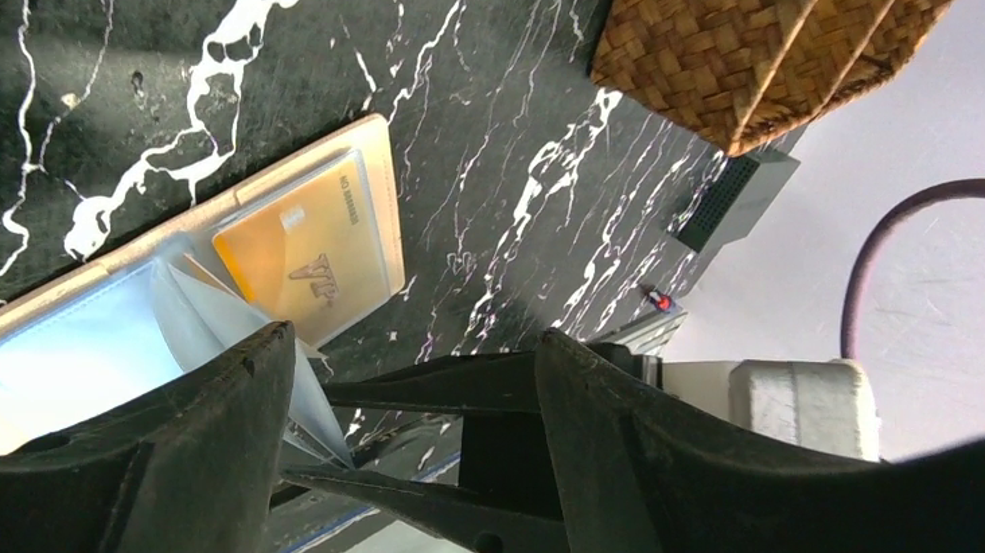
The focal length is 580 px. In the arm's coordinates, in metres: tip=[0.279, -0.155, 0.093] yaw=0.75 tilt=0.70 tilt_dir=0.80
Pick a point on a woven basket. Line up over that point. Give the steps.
Woven basket: pixel (762, 24)
Going straight down, the gripper lands at: (268, 192)
Error right in the image ~ 0.181 m
Error up in the image ~ 0.021 m
Image right, in the arm's axes = (cos(yaw), sin(yaw)) = (cos(0.75), sin(0.75)) = (0.732, 0.682)
Image up, in the arm's axes = (-sin(yaw), cos(yaw)) = (-0.682, 0.732)
Move = error right * image right + error up * image up = 0.181 * (0.732, 0.682) + 0.021 * (-0.682, 0.732) = (0.118, 0.139) m
Target = tip + move = (0.279, -0.155) + (0.118, 0.139) = (0.397, -0.016) m
Distance to move = sqrt(0.118**2 + 0.139**2) = 0.182 m
Lined up to begin with (within 0.02 m)? 0.182 >= 0.02, so no
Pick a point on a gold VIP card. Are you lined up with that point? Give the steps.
Gold VIP card: pixel (299, 249)
Going straight down, the gripper lands at: (268, 192)
Error right in the image ~ 0.005 m
Error up in the image ~ -0.028 m
Image right, in the arm's axes = (cos(yaw), sin(yaw)) = (cos(0.75), sin(0.75)) = (0.732, 0.682)
Image up, in the arm's axes = (-sin(yaw), cos(yaw)) = (-0.682, 0.732)
Move = error right * image right + error up * image up = 0.005 * (0.732, 0.682) + (-0.028) * (-0.682, 0.732) = (0.023, -0.017) m
Target = tip + move = (0.279, -0.155) + (0.023, -0.017) = (0.302, -0.172) m
Distance to move = sqrt(0.023**2 + (-0.017)**2) = 0.029 m
Lined up (within 0.02 m)? 0.029 >= 0.02, so no
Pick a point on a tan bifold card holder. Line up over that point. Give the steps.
Tan bifold card holder: pixel (124, 326)
Going straight down, the gripper lands at: (268, 192)
Error right in the image ~ -0.056 m
Error up in the image ~ -0.025 m
Image right, in the arm's axes = (cos(yaw), sin(yaw)) = (cos(0.75), sin(0.75)) = (0.732, 0.682)
Image up, in the arm's axes = (-sin(yaw), cos(yaw)) = (-0.682, 0.732)
Move = error right * image right + error up * image up = -0.056 * (0.732, 0.682) + (-0.025) * (-0.682, 0.732) = (-0.024, -0.056) m
Target = tip + move = (0.279, -0.155) + (-0.024, -0.056) = (0.255, -0.211) m
Distance to move = sqrt((-0.024)**2 + (-0.056)**2) = 0.061 m
Lined up to begin with (within 0.02 m)? 0.061 >= 0.02, so no
